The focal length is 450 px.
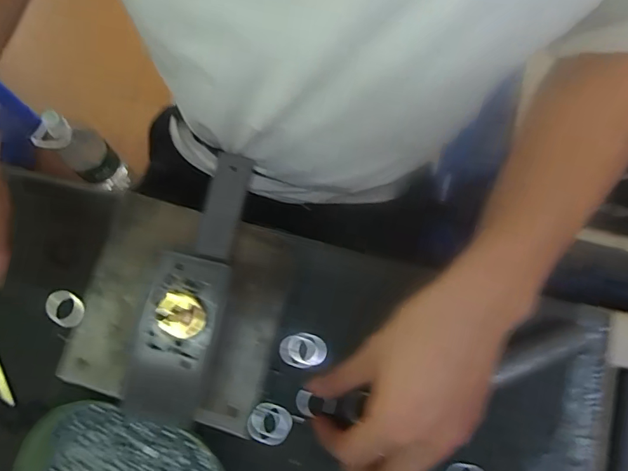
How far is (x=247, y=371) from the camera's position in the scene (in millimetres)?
327

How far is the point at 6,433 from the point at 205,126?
298 millimetres

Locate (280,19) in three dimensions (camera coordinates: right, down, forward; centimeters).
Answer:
(-2.1, -13.5, 27.9)

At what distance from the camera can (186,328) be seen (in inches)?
10.91

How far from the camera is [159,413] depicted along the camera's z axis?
275 millimetres

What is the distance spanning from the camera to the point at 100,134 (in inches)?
38.35

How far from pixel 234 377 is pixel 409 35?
259mm

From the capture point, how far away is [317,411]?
343 millimetres

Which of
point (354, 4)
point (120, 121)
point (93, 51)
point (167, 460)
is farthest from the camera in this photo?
point (120, 121)

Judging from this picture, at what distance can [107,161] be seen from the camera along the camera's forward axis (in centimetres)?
98.3

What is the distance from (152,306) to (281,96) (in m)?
0.183

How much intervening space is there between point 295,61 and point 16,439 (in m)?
0.347

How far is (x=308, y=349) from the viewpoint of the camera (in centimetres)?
35.0

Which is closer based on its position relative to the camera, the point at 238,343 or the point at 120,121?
the point at 238,343

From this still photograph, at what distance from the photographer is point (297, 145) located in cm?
38.8

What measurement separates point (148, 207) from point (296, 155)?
0.139m

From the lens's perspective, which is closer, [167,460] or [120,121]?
[167,460]

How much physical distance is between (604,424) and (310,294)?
0.239m

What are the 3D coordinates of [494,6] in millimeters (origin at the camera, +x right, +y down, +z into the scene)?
(99, -127, 256)

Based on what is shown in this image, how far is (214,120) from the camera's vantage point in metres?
0.390

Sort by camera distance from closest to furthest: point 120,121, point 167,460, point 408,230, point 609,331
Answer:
1. point 167,460
2. point 609,331
3. point 408,230
4. point 120,121

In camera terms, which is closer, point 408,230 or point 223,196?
point 223,196

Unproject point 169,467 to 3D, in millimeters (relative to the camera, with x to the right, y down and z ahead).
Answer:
(-108, 172, 323)
